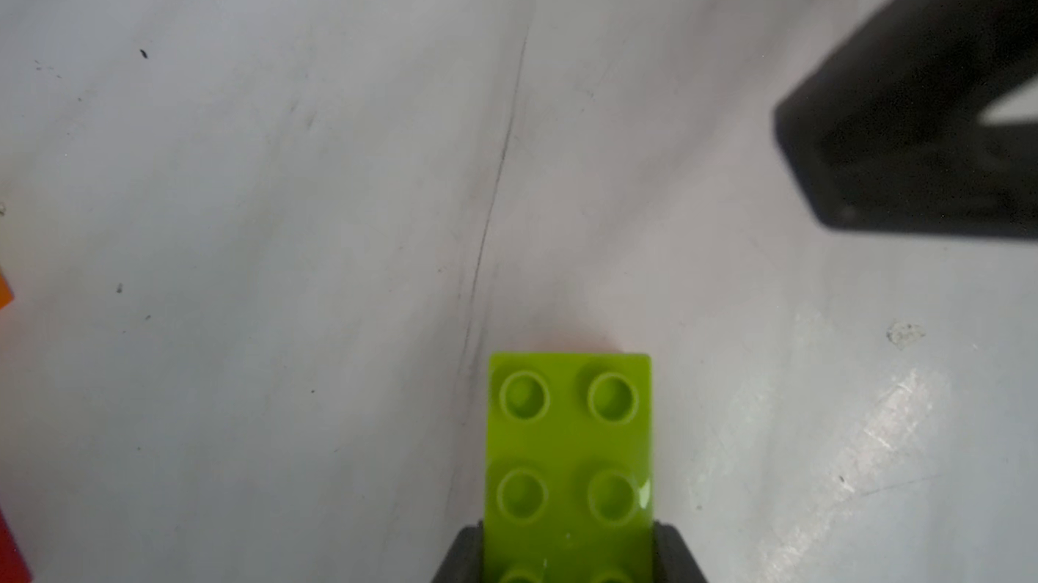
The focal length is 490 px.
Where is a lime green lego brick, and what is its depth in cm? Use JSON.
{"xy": [568, 506], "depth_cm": 8.3}
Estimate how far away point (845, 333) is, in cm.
14.9
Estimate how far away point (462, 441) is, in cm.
15.0
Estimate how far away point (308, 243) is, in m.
0.16
